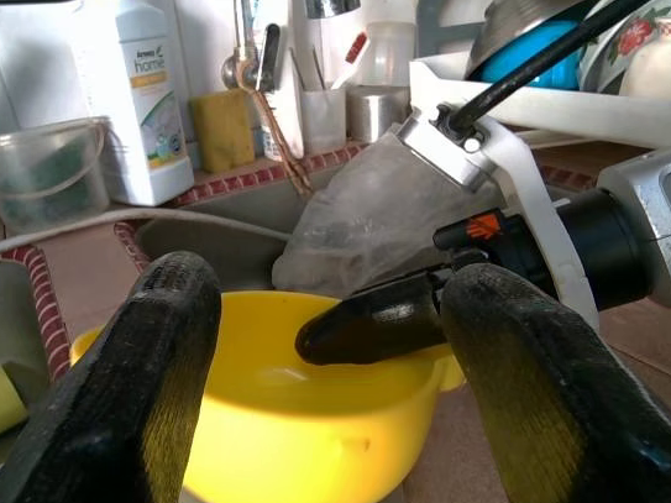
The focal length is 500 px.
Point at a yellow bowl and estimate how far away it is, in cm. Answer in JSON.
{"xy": [302, 443], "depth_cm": 13.9}
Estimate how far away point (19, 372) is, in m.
0.48
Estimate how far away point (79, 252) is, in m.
0.43
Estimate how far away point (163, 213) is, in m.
0.51
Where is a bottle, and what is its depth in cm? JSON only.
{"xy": [118, 41], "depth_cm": 44.7}
